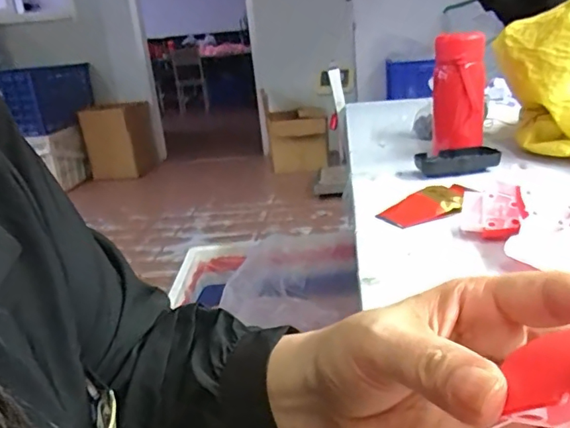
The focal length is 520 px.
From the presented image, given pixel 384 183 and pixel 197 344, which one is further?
pixel 384 183

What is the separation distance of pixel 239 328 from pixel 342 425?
104mm

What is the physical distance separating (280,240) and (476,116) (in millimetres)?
705

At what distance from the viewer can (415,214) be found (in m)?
0.548

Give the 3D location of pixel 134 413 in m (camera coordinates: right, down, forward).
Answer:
(-0.094, 0.125, 0.329)

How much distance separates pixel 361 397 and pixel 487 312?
0.059 m

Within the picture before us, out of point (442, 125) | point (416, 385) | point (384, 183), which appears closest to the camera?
point (416, 385)

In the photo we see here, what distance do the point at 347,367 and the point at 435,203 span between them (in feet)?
1.279

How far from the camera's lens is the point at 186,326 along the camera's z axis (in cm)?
32.9

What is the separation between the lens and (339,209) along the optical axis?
113.39 inches

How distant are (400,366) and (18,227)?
0.193 m

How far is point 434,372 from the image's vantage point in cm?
16.0

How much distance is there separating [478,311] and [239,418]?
0.498 feet

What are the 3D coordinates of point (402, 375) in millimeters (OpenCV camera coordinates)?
(39, 54, 172)

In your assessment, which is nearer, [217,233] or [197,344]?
[197,344]

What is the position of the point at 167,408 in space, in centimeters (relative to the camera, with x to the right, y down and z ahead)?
(-7.1, 11.7, 31.7)

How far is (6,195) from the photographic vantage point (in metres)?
0.253

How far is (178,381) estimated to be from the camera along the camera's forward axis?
1.041 ft

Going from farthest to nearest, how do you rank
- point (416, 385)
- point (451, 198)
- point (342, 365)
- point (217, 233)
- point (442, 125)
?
point (217, 233), point (442, 125), point (451, 198), point (342, 365), point (416, 385)

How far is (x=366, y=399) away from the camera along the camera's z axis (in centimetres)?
20.2

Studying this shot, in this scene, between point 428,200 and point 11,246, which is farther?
point 428,200

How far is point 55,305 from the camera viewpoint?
27.5 centimetres

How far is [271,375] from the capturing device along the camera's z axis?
0.263 metres
